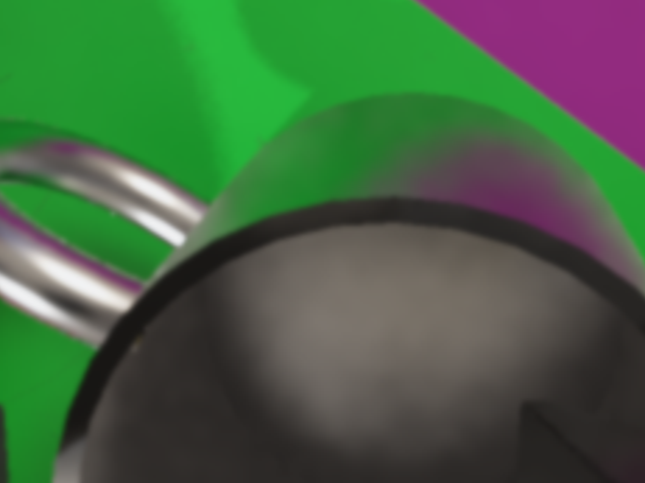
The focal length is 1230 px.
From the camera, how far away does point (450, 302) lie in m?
0.21

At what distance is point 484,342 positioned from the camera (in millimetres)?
214

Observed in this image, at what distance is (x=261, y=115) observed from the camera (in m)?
0.21

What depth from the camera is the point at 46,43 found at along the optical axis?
21.3cm

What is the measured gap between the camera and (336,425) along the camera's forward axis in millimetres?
221

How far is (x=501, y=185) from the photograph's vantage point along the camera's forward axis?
5.67 inches

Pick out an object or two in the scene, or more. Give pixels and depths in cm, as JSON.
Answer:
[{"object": "mug", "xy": [322, 347], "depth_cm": 21.8}]

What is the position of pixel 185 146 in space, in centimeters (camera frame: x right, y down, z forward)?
(-2.4, -1.7, 21.5)

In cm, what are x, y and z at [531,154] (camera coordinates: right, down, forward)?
(3.0, -1.2, 17.6)

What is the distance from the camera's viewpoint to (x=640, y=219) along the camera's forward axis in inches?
8.29

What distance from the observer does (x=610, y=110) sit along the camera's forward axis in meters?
0.21
